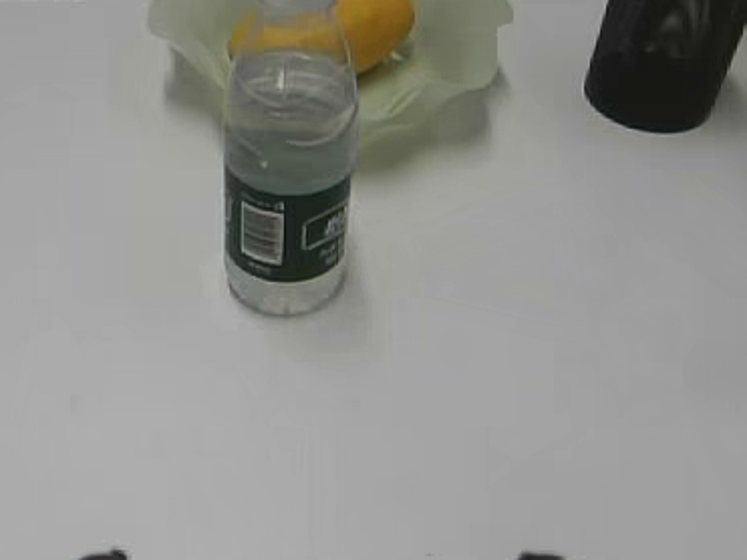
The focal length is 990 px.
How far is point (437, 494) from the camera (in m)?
0.402
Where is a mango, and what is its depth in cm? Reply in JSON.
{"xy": [373, 11], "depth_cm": 58.4}
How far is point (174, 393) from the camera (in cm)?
43.3
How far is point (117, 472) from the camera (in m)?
0.404
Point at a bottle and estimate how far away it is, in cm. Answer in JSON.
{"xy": [292, 91], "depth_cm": 38.8}
